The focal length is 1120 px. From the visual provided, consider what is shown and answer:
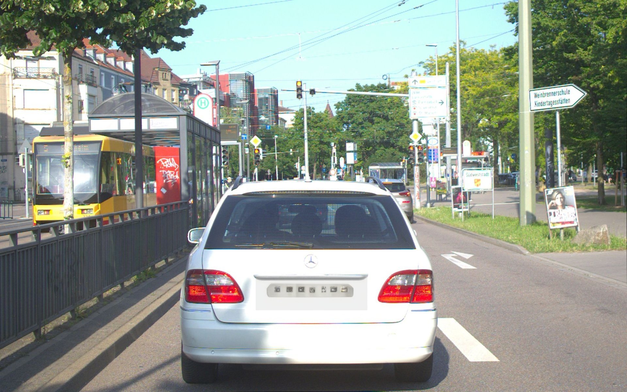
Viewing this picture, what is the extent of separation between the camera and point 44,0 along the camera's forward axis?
12.1 m

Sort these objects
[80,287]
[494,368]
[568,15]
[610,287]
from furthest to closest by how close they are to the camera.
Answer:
1. [568,15]
2. [610,287]
3. [80,287]
4. [494,368]

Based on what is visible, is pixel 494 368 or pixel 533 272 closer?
pixel 494 368

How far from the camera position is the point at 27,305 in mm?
8877

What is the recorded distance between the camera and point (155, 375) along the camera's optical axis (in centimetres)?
844

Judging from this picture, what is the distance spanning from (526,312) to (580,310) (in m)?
0.64

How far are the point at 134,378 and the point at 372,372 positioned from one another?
2319 mm

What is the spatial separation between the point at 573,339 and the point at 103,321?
4473 millimetres

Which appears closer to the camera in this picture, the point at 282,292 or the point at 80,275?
the point at 282,292

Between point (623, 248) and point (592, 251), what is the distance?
1.90 ft

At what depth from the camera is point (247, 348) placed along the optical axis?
681 cm

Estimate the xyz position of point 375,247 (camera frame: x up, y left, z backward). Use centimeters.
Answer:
(-37, -43, -748)

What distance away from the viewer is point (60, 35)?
41.2ft

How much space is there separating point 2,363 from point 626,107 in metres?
32.7

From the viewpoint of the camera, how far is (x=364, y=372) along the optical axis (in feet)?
22.5

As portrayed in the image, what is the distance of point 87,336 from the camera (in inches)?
384

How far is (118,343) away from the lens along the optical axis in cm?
947

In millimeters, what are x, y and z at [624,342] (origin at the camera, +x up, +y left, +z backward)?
(-1358, -2836, -10140)

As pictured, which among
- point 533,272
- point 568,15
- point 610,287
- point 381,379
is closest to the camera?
point 381,379

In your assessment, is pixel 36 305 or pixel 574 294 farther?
pixel 574 294

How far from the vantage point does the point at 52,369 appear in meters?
8.16

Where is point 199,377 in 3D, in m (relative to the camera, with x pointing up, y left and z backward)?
(-1.26, 0.77, -7.65)

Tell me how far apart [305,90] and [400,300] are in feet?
146
